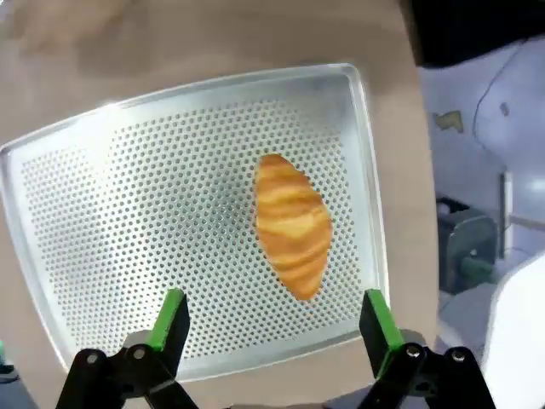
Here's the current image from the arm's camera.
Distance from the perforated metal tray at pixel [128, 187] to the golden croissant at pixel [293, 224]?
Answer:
Around 16.5cm, point to point.
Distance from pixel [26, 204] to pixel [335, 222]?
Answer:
Around 34.2cm, point to point.
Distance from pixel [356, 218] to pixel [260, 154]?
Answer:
Around 12.2cm, point to point.
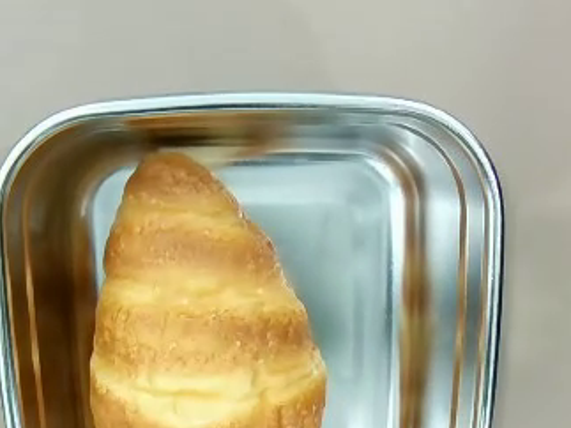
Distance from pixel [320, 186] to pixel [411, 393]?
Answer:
Around 7.3cm, point to point.
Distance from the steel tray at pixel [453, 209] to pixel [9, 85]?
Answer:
Around 14.4cm, point to point.
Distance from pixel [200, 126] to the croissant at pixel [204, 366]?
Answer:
Around 6.2cm, point to point.
